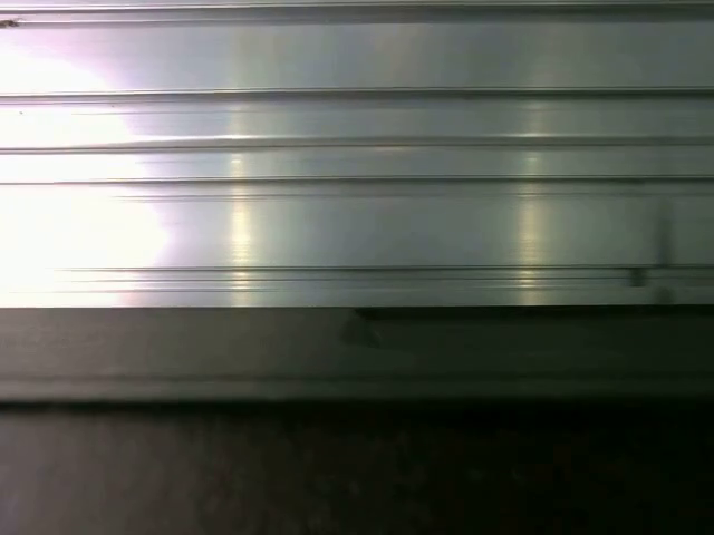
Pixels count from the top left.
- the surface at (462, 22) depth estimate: 201 mm
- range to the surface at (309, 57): 202 mm
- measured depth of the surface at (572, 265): 225 mm
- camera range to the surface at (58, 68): 205 mm
